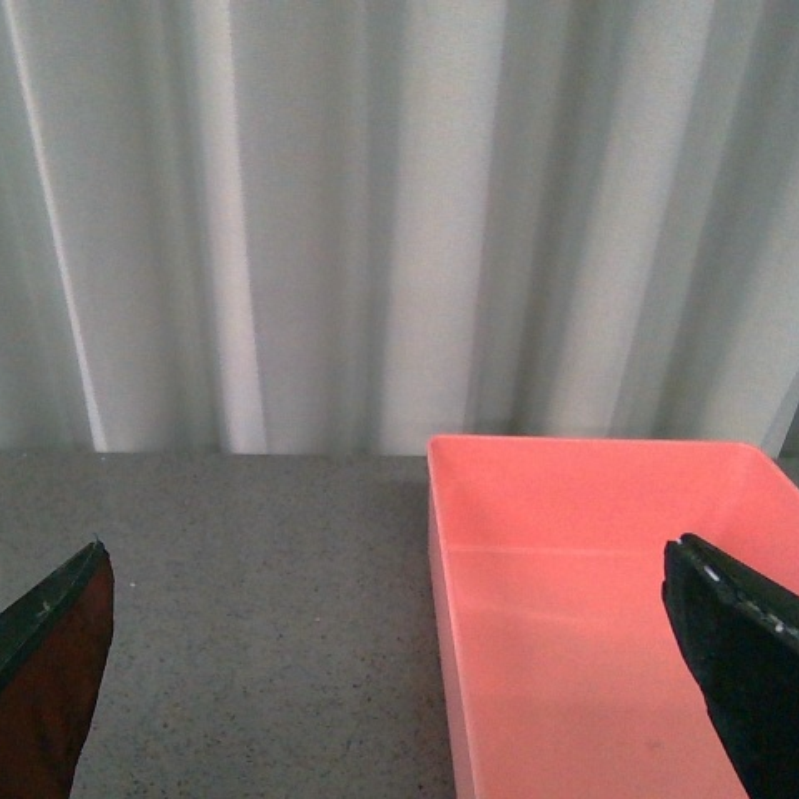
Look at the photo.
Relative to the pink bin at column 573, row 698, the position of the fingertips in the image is higher.
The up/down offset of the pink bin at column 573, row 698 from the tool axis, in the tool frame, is 0.299 m down.
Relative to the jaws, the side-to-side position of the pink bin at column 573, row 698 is 0.152 m to the right.
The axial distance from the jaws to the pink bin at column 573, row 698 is 0.194 m.
